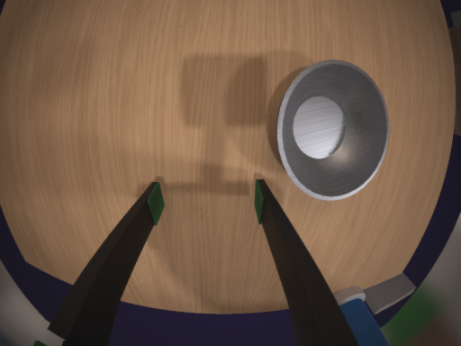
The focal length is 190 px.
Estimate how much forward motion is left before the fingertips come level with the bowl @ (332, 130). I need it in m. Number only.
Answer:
0.017
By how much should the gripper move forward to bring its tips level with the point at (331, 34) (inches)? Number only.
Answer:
1.3
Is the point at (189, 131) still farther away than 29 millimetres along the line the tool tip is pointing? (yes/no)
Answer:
no
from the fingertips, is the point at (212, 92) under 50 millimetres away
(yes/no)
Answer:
no
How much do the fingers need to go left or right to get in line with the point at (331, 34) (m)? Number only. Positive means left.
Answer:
-0.104
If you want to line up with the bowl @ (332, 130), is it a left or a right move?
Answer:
right
